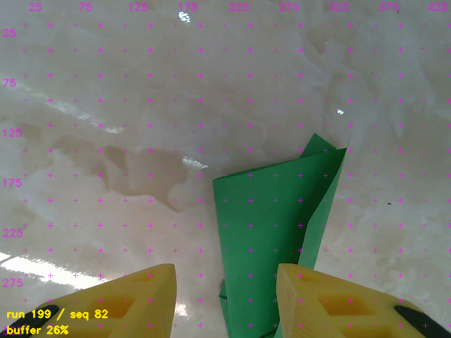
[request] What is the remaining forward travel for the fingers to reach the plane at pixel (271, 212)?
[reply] 5.7 cm
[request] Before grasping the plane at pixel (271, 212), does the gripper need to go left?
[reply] No
